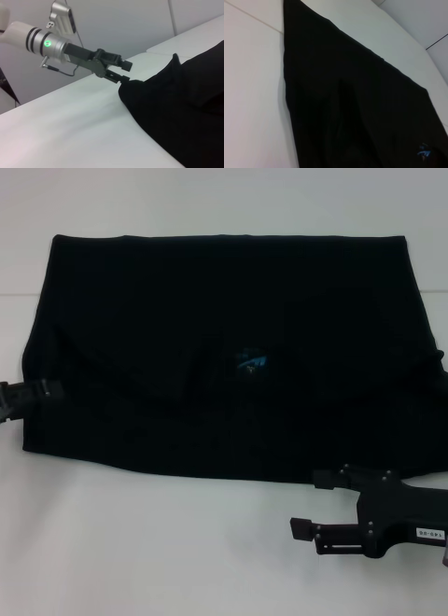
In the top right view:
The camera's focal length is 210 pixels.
Please determine how far apart pixel (381, 82) and the shirt at (346, 87) are. Give it in millimetres. Digits only. 151
Compute the depth difference, pixel (361, 77) minus the shirt at (346, 87). Give it in millimetres. Digits only. 69
Say the depth of pixel (381, 82). Give it in millimetres. Digits only. 474
Quick one: depth of pixel (382, 34)? Give it in millimetres. Digits only. 716
Which is nearer to us in this shot, pixel (405, 113) or pixel (299, 129)? pixel (299, 129)
